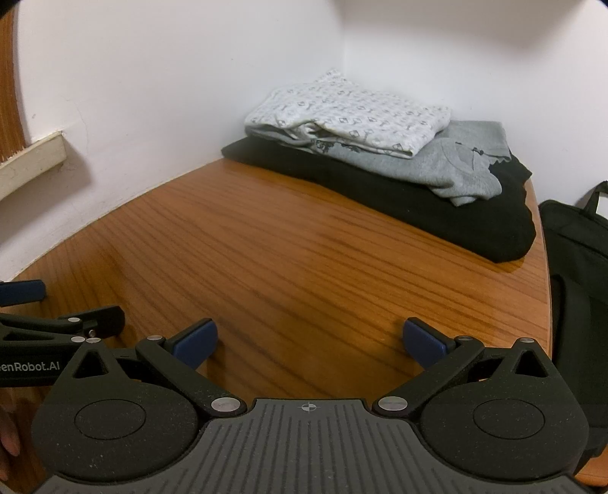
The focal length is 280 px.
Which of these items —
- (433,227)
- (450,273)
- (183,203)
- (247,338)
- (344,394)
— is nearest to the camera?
(344,394)

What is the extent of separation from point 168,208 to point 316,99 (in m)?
0.256

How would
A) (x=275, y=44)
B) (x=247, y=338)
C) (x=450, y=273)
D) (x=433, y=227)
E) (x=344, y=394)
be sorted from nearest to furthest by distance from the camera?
1. (x=344, y=394)
2. (x=247, y=338)
3. (x=450, y=273)
4. (x=433, y=227)
5. (x=275, y=44)

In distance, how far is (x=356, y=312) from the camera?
6.74 inches

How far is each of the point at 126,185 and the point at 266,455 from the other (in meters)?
0.342

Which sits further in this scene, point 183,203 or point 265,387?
point 183,203

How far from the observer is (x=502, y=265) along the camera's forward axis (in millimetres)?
197

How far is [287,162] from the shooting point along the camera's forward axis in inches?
12.75

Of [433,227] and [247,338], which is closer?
[247,338]

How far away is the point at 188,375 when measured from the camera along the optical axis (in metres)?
0.066

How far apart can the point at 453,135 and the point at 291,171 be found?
23.4cm

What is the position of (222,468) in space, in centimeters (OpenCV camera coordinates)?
(-1.6, 3.8, 3.9)

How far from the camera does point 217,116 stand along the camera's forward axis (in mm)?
349

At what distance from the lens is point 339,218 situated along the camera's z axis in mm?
252

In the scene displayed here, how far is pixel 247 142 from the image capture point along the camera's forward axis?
381mm

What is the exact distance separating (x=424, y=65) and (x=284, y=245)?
18.90 inches

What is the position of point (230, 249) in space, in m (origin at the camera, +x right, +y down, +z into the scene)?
(-0.065, -0.006, 0.221)

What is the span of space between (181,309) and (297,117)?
282mm

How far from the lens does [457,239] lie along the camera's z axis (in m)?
0.217

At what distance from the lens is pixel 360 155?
29.7 cm

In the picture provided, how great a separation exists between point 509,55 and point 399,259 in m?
0.476

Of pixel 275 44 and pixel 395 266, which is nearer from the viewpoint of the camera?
pixel 395 266

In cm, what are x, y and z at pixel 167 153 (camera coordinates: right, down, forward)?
(-18.3, -13.3, 31.3)
